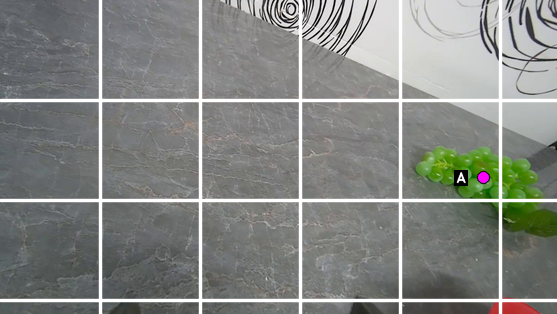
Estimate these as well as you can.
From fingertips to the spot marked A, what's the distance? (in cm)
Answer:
43.2 centimeters
